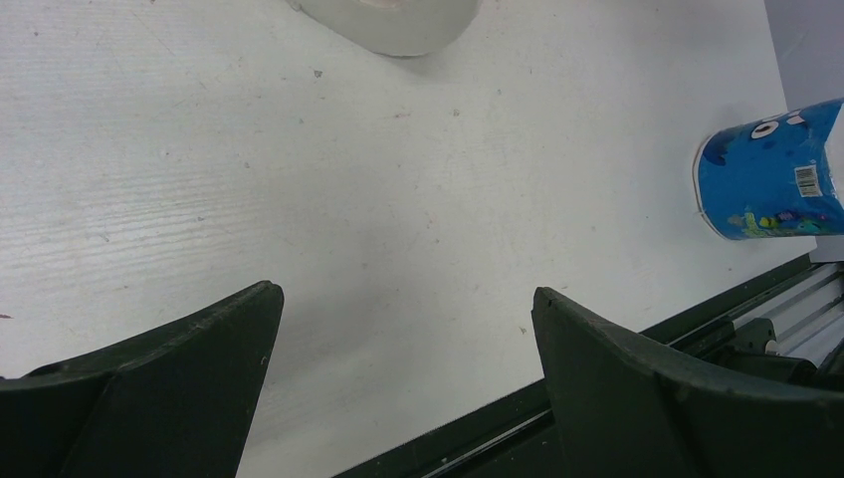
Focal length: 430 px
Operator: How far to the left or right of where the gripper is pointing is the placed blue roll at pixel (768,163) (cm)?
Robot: Estimate: 29.3 cm right.
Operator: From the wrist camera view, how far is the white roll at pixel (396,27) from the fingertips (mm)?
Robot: Close to 165 mm.
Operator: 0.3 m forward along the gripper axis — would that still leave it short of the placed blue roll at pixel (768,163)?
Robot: No
